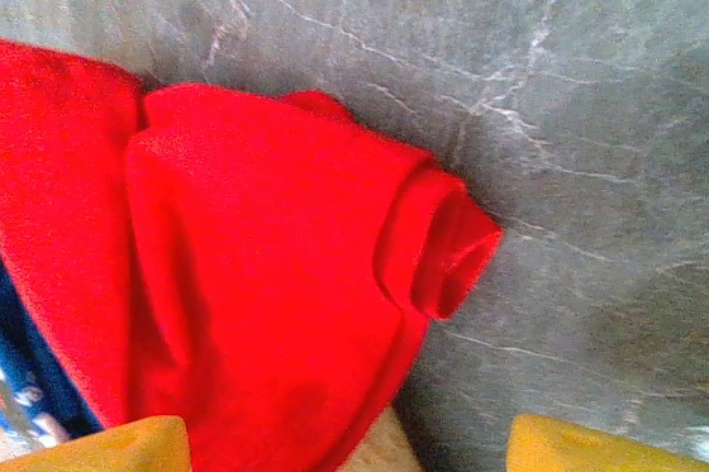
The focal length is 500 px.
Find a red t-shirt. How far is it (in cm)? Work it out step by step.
Location: (265, 268)
Endpoints: (53, 348), (311, 93)
Apparent size = sqrt((311 - 53)^2 + (348 - 93)^2) = 363 px
Real size ≈ 9.0 cm
Distance from the camera = focal length * real size / apparent size = 500 * 9.0 / 363 = 12.4 cm
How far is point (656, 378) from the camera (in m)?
0.089
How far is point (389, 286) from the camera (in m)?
0.096
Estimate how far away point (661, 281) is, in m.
0.081
